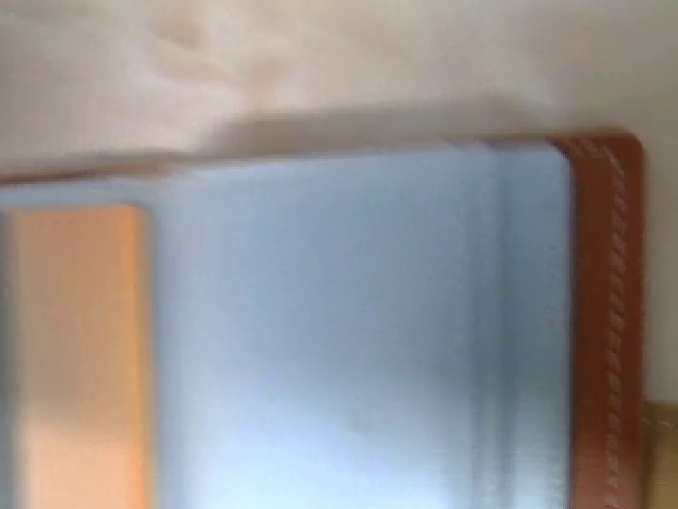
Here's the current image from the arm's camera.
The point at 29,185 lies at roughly 16.5 cm from the camera.
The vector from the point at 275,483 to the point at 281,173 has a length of 5.5 cm.
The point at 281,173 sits 13.6 cm from the camera.
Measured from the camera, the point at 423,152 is 12.4 cm away.
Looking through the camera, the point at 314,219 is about 13.2 cm away.
